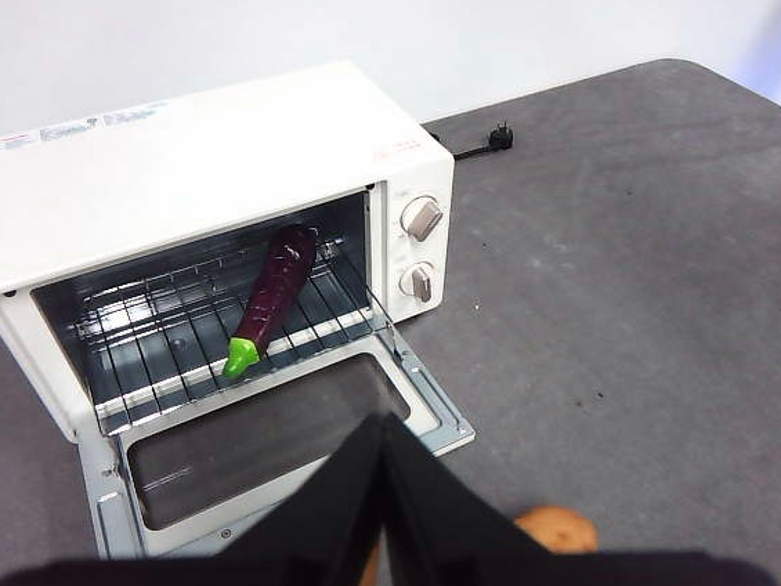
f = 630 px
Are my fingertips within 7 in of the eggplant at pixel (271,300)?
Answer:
No.
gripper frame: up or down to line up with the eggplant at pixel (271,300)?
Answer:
Down.
